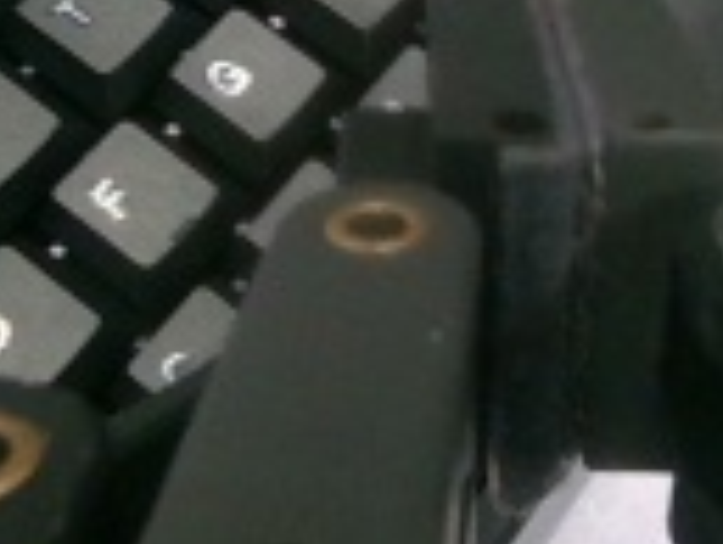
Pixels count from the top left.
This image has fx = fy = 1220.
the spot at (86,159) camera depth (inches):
5
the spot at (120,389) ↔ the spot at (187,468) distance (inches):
3
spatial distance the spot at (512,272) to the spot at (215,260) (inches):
2
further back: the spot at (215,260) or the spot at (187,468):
spot at (215,260)
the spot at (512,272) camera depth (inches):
3
